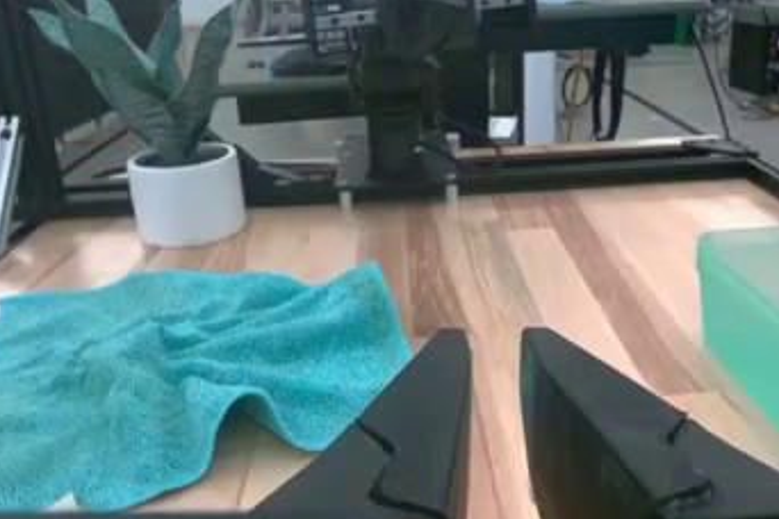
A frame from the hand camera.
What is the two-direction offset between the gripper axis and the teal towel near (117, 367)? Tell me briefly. The gripper should go 18.0 cm left and 16.1 cm down.
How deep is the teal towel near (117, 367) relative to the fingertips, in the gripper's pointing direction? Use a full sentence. The remaining forward travel before the fingers are even with the teal towel near (117, 367) is 25.8 cm.
